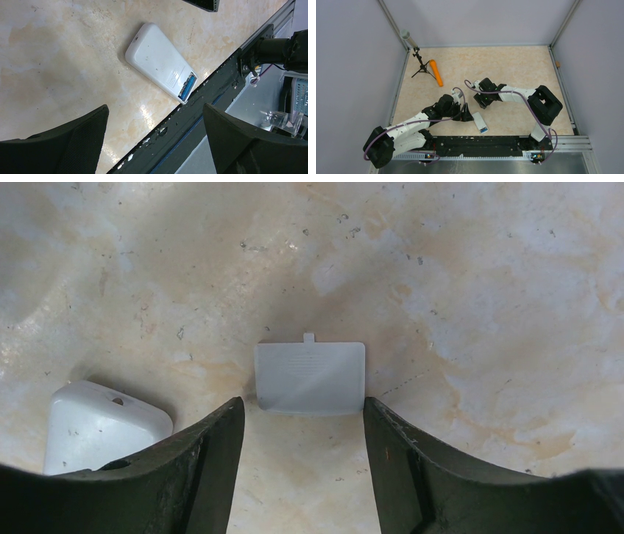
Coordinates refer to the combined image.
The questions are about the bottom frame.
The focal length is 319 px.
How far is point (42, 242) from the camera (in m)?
0.133
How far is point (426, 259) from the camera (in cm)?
12.6
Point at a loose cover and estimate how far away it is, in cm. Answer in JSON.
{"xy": [309, 369], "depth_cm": 14.4}
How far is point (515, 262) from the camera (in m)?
0.124
